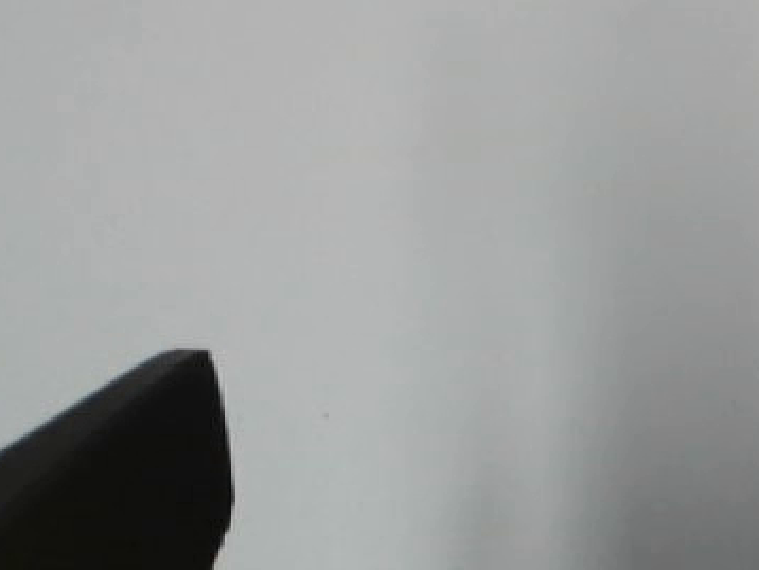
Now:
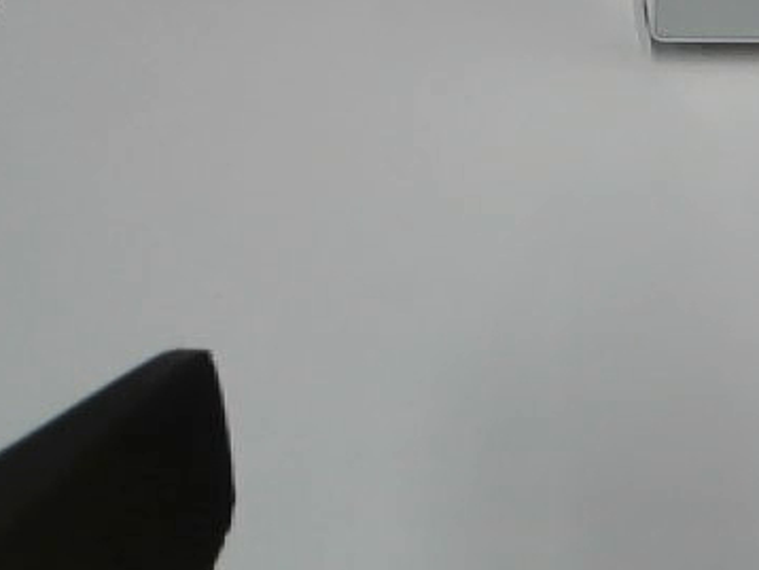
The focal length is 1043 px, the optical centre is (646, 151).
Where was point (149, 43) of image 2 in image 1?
out of view
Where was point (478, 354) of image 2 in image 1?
[462, 42]
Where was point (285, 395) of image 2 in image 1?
[237, 87]
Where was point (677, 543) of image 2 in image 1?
[693, 266]
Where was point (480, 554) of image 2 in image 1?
[474, 275]
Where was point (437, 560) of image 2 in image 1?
[427, 281]
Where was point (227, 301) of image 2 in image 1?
out of view
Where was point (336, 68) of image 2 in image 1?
out of view
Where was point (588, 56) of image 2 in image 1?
out of view
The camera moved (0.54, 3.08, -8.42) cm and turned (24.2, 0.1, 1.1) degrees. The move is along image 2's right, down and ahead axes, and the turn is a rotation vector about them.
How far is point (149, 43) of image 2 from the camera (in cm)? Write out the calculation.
In image 1: out of view, so can't triangulate
Depth by eye ~ 54.1 cm
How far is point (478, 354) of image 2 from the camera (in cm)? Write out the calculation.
In image 1: (462, 42)
Lens distortion: small
Without the rotation = (462, 42) rotated by (-24.2, -0.1, -1.1) degrees = (453, 499)
Disparity in y = 499 - 354 = 145 px
Pixels from centre = 499 - 151 = 348 px
Depth = (focal length * move down - pixels from centre * move ahead) / disparity = (1043 * 3.08 - 348 * (-8.42)) / 145 = (3212.44 - (-2930.16)) / 145 = 6142.6 / 145 = 42.4 cm
